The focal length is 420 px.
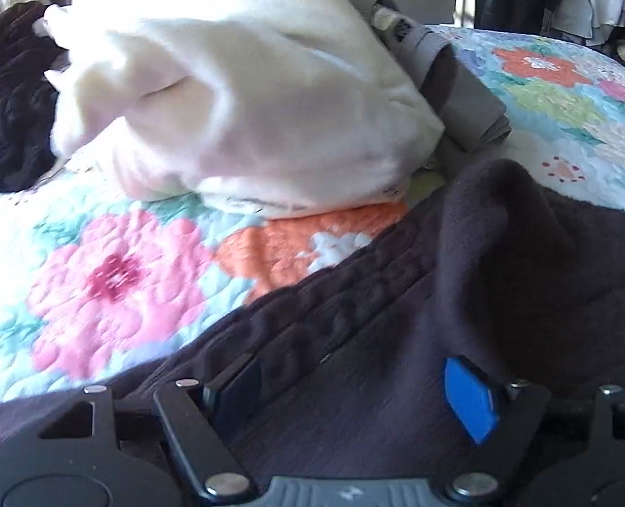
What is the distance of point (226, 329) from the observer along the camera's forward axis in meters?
0.206

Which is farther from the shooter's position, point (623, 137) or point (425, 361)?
point (623, 137)

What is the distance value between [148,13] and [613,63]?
89.2 centimetres

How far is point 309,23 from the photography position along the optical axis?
228 millimetres

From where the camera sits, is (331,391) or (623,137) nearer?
(331,391)

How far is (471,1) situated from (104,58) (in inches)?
45.10

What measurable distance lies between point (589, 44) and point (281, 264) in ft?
4.295

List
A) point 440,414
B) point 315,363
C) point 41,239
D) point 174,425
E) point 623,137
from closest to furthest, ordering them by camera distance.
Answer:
point 174,425, point 440,414, point 315,363, point 41,239, point 623,137

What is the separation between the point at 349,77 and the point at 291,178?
0.267 feet

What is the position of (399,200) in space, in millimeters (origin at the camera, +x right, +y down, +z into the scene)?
(68, -42, 326)

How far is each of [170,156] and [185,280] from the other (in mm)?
85

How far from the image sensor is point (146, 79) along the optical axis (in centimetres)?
18.3

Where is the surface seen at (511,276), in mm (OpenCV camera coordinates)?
(118, 14, 231)

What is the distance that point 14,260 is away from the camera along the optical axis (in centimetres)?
31.3

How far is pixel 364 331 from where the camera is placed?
0.702ft

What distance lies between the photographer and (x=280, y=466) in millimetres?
166

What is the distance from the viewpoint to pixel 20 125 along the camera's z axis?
427 millimetres

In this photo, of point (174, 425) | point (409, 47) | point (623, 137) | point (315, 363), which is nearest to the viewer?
point (174, 425)

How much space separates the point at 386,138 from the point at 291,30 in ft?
0.284

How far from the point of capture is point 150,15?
23.1 cm

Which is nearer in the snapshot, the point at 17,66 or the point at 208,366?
the point at 208,366

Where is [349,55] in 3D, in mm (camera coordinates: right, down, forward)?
(20, -120, 234)

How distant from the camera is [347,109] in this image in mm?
222
